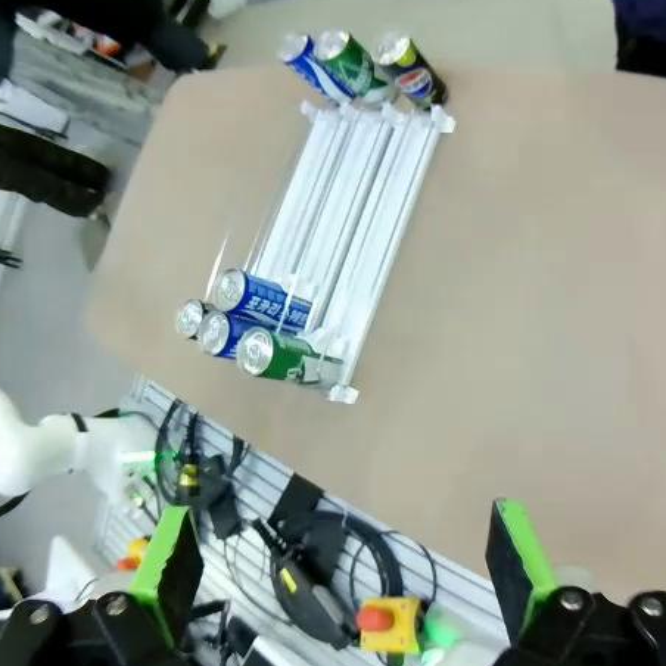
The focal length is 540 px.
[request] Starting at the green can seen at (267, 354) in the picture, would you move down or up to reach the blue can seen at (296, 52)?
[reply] Up.
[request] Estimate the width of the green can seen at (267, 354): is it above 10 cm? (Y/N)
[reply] N.
